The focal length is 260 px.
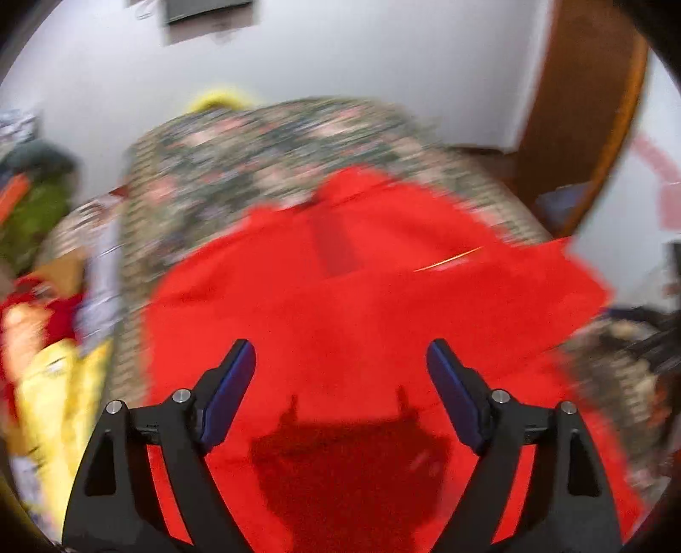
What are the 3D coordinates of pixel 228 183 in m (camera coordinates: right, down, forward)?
(-0.181, -0.148, 0.376)

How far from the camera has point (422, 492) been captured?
144 millimetres

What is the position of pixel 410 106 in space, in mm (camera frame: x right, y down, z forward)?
(412, -991, 1268)

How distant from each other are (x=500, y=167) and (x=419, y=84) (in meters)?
0.919

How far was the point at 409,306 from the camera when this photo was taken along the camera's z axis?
0.240 m

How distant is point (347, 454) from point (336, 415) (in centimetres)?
3.6

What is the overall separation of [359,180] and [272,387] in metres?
0.281

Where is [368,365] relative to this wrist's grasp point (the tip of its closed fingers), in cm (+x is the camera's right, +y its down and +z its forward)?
(2.4, 4.3, 8.4)

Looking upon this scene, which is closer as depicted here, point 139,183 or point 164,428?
point 164,428

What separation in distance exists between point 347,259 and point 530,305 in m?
0.223

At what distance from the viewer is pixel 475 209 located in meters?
0.428

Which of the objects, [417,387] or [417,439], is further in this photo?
[417,387]

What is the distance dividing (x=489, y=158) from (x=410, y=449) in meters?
2.132

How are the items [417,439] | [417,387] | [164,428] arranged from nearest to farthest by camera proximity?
[164,428], [417,439], [417,387]

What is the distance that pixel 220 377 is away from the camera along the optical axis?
8.1cm

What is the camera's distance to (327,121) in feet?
1.626

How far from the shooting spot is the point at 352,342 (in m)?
0.228

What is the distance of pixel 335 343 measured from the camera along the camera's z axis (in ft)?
0.760

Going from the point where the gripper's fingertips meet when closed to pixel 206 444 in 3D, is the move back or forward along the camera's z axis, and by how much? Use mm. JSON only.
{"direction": "back", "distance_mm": 72}

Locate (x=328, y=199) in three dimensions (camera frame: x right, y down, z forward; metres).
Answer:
(-0.016, -0.099, 0.334)

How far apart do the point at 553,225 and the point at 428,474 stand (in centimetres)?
165.2

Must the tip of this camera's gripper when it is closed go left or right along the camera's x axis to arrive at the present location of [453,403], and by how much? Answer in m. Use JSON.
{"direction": "right", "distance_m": 0.041}

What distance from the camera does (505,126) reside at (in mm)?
1531

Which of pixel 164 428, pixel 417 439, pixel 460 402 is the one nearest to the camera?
pixel 164 428

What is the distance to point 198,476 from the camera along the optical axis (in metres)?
0.041

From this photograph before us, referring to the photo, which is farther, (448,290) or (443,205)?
(443,205)

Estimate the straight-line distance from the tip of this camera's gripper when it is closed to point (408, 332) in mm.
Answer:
115
